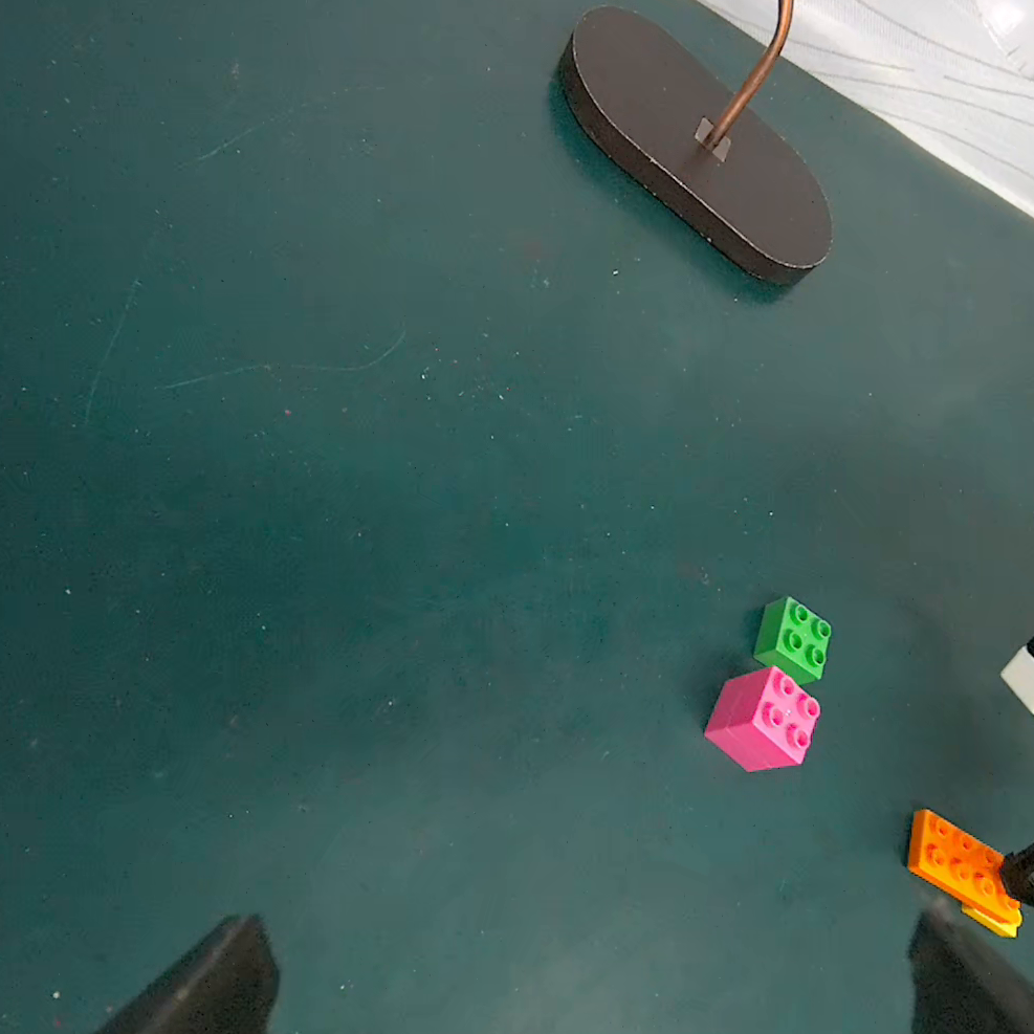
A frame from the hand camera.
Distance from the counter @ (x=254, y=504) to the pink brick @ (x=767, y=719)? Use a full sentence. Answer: A string stretched from the pink brick to the counter would measure 23.2 cm.
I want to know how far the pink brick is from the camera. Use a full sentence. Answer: The pink brick is at a depth of 31.6 cm.
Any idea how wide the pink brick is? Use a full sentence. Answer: The true width of the pink brick is 4.5 cm.
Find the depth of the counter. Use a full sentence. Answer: The depth at the counter is 27.7 cm.
